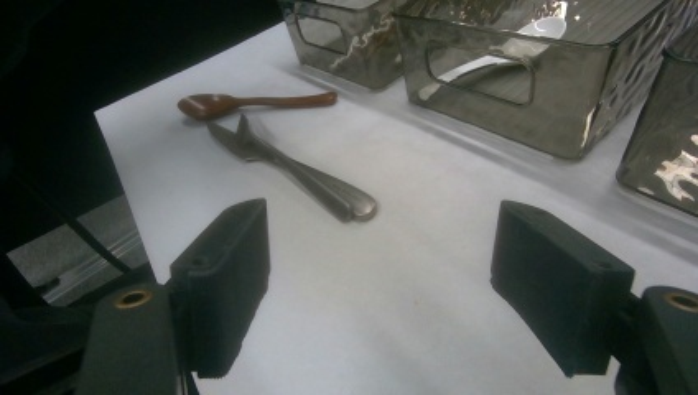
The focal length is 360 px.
From where the picture was taken, the metal fork seen at (297, 176) is about 278mm away.
Taking the spot at pixel (216, 270) as the reference, the spot at pixel (53, 185) is farther away by 1119mm.
In the real scene, the metal fork seen at (297, 176) and the spot at pixel (68, 175) are separated by 1281mm, point to point.
From the camera's viewpoint, the closer of the wooden spoon seen at (247, 102) and the spot at pixel (78, 158) is the wooden spoon seen at (247, 102).
